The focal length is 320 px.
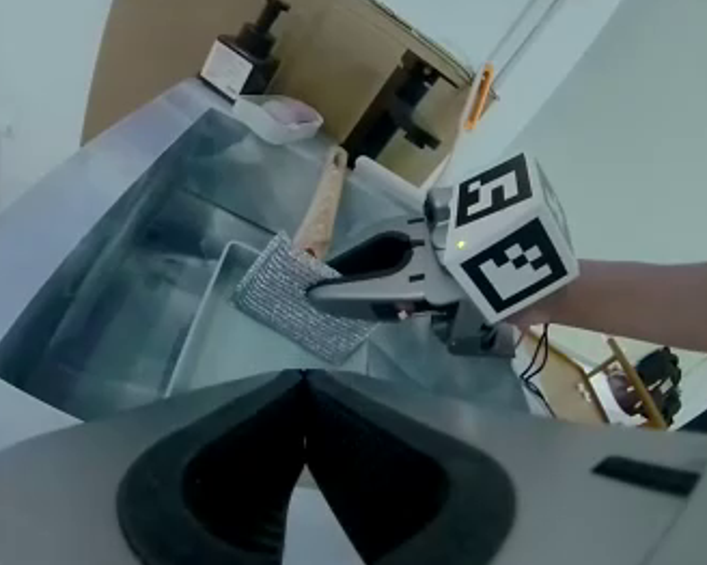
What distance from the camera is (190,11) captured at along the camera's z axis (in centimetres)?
32.7

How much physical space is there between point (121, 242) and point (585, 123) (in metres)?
0.849

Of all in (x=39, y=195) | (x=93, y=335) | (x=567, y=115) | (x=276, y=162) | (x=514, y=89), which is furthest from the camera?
(x=567, y=115)

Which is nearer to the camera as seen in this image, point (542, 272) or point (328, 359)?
point (542, 272)

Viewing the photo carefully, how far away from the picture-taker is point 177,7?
0.319m

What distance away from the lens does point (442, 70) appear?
0.425 m

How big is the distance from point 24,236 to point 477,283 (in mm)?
258

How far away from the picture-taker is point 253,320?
12.00 inches

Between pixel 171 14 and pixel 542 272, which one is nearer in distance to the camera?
pixel 542 272

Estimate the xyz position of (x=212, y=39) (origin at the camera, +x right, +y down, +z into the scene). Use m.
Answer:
(-0.199, -0.351, 0.359)

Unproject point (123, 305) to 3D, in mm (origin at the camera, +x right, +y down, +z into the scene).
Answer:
(-207, 29, 256)

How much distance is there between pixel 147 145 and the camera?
213 mm

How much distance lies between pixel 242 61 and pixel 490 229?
1.084 ft

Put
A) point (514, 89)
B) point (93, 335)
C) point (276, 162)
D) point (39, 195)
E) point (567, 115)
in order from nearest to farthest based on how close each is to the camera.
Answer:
point (39, 195), point (93, 335), point (276, 162), point (514, 89), point (567, 115)

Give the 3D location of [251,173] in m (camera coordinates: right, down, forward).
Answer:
(-0.129, -0.137, 0.383)

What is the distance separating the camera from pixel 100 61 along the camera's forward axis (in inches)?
13.94

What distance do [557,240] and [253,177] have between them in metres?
0.342

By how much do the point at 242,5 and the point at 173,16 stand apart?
111 mm

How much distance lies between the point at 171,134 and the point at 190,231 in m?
0.146

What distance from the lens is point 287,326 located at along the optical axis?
1.022ft

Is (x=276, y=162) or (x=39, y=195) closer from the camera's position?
(x=39, y=195)

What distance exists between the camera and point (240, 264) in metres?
0.302

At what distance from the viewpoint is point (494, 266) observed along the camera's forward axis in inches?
7.48
